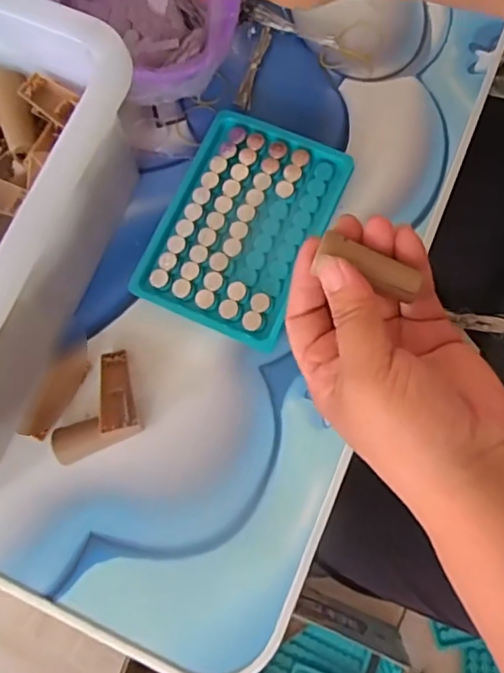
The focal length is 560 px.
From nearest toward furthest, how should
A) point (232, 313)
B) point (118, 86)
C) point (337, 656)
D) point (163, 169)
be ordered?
point (118, 86), point (232, 313), point (163, 169), point (337, 656)

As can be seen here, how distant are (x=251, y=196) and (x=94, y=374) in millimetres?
143

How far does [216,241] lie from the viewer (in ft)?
1.14

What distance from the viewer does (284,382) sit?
342 mm

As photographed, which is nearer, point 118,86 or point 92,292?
point 118,86

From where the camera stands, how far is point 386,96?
0.36 metres

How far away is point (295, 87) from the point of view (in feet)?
1.20

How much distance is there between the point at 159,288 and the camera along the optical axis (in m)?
0.35

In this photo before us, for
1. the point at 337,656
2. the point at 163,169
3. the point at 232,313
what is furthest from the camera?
the point at 337,656

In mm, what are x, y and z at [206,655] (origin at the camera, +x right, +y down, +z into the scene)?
(-22, 166, 331)

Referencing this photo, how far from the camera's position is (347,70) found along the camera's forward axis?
36.1 cm

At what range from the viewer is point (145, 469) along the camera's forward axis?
13.59 inches

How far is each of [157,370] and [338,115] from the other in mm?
203

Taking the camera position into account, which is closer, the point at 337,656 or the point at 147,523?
the point at 147,523

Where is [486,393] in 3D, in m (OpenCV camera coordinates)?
(0.103, 0.023, 0.243)

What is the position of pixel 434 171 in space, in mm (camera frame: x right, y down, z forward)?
(120, -109, 350)

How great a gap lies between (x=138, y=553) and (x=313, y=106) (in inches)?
11.59

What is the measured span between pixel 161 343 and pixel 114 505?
0.09 metres

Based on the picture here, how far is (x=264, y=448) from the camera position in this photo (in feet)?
1.10

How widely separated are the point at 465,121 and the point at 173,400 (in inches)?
10.21

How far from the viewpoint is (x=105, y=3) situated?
343 millimetres

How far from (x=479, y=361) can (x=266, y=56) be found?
0.821 ft

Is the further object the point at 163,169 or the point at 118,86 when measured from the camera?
the point at 163,169
